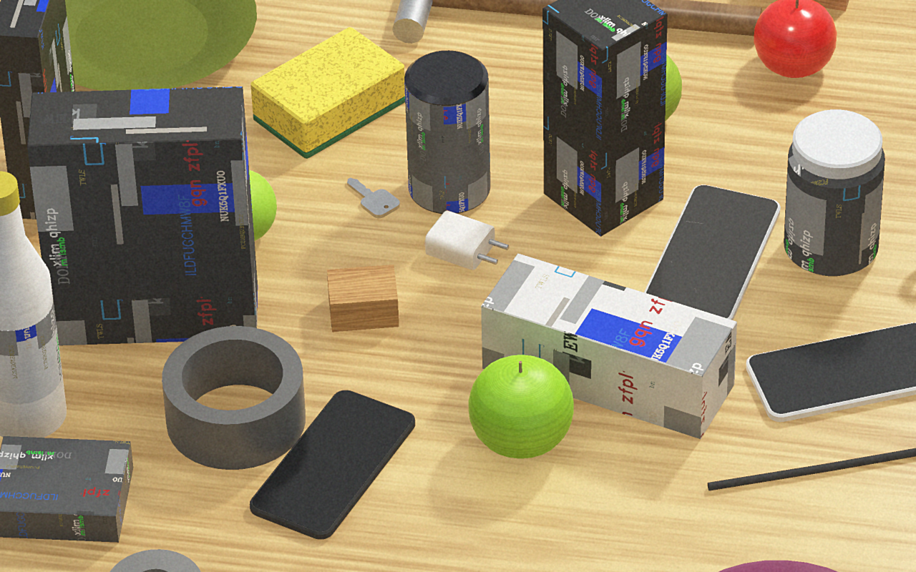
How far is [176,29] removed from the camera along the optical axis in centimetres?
326.6

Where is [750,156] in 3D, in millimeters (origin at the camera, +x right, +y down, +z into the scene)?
(237, -105, 3138)

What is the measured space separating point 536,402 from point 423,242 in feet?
0.886

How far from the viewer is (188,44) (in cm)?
325.1

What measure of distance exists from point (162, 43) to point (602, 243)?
442mm

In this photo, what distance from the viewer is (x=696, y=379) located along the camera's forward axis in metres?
2.862

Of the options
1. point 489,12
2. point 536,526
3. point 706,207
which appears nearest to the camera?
point 536,526

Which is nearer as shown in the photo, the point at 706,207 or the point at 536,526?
the point at 536,526

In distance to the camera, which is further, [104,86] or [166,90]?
[104,86]

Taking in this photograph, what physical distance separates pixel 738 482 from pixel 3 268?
22.11 inches

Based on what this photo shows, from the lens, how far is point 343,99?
3.140 meters

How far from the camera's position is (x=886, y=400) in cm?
292.7

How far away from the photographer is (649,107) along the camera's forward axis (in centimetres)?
302.1

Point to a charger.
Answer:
(461,241)

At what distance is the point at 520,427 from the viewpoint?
2845mm

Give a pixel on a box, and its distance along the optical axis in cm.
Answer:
(614,343), 288.4 cm

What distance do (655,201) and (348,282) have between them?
270 mm

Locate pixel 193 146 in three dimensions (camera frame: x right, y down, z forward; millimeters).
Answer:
(-195, -103, 2857)

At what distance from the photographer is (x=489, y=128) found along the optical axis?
10.055 feet
